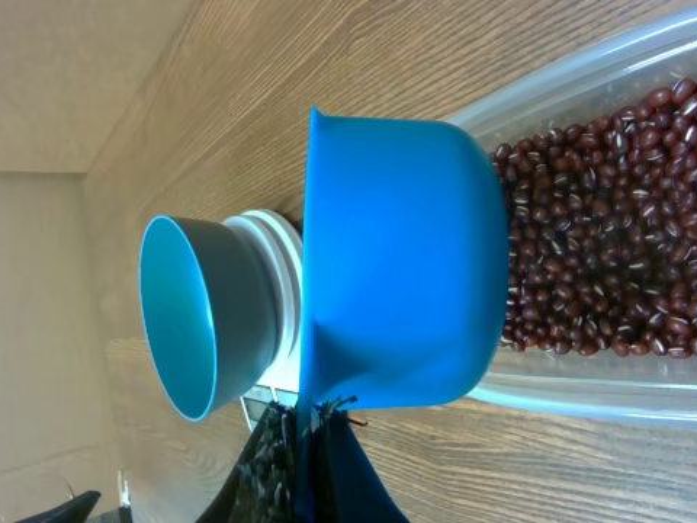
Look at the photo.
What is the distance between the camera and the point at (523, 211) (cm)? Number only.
20.2
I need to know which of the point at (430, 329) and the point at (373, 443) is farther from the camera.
point at (373, 443)
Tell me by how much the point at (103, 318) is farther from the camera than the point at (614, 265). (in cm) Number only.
82.4
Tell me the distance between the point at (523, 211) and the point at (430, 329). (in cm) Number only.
12.3
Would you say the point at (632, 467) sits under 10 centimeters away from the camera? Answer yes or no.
no
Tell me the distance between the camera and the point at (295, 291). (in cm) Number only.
36.9
